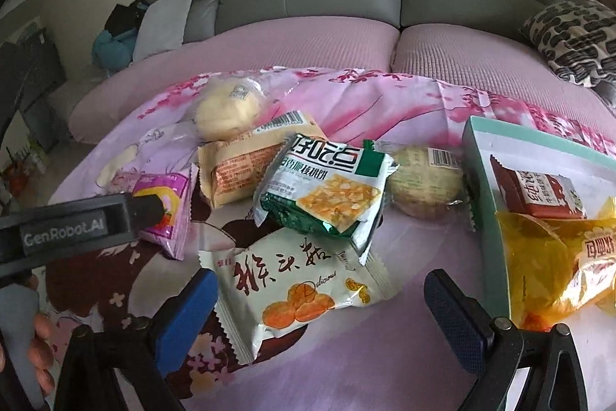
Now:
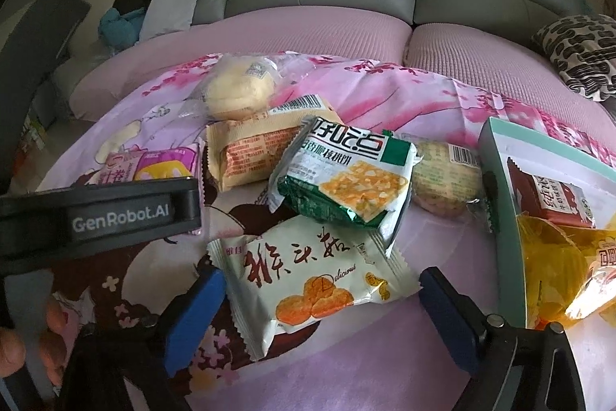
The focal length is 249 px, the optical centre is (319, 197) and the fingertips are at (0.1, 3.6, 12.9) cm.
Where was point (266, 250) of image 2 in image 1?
[252, 260]
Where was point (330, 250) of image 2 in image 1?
[311, 259]
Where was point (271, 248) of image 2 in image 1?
[257, 259]
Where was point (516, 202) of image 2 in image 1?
[501, 198]
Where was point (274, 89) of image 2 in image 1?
[258, 109]
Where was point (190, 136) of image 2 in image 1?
[183, 157]
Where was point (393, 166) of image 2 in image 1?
[367, 178]
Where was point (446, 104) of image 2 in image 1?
[430, 106]
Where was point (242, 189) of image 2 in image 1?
[234, 206]
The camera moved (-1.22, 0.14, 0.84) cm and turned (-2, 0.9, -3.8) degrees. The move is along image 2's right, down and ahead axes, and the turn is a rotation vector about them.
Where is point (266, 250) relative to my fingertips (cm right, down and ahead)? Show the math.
Same point in image 1: (252, 260)
Lens distortion: too large to triangulate
Estimated depth ≈ 10.9 cm
Right of the camera = (x − centre x) × depth ÷ focal length = (266 − 319) × 10.9 ÷ 249 = -2.3 cm
Down from the camera = (y − centre y) × depth ÷ focal length = (250 − 197) × 10.9 ÷ 249 = 2.3 cm
From the fingertips = (right, down, depth) − fingertips = (-2.3, 2.3, 10.9) − (0.1, 3.6, 12.9) = (-2.4, -1.3, -2.0) cm
Between the fingers? maybe
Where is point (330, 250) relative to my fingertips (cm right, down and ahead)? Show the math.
Same point in image 1: (311, 259)
Lens distortion: small
Without the rotation = (311, 259) rotated by (2, -0.9, 3.8) degrees = (303, 249)
Shift in x = 303 − 330 = -27 px
Pixels from centre = 303 − 319 = -16 px
Depth = (focal length × move right − pixels from centre × move ahead) ÷ shift = (249 × (-1.22) − (-16) × 0.84) ÷ (-27) = (-303.78 − (-13.44)) ÷ (-27) = -290.34 ÷ (-27) = 10.8 cm
Right of the camera = (x − centre x) × depth ÷ focal length = (330 − 319) × 10.8 ÷ 249 = 0.5 cm
Down from the camera = (y − centre y) × depth ÷ focal length = (250 − 197) × 10.8 ÷ 249 = 2.3 cm
From the fingertips = (right, down, depth) − fingertips = (0.5, 2.3, 10.8) − (0.1, 3.6, 12.9) = (0.4, -1.3, -2.1) cm
Between the fingers? no
